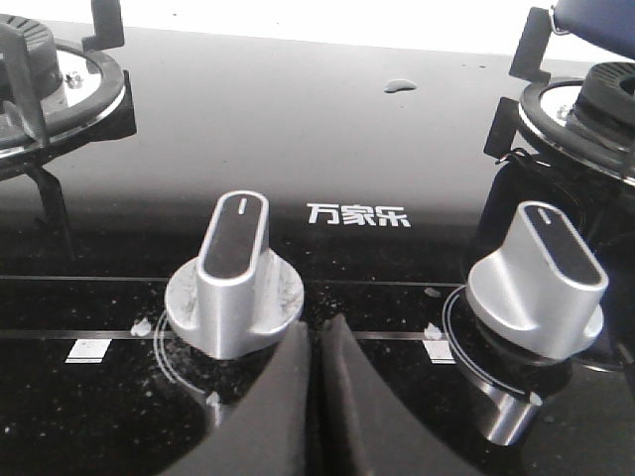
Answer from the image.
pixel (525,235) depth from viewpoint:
162 mm.
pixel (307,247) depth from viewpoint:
216 mm.
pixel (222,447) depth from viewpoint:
66 mm.
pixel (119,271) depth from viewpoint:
196 mm.
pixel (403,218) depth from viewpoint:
240 mm.
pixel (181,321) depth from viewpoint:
140 mm.
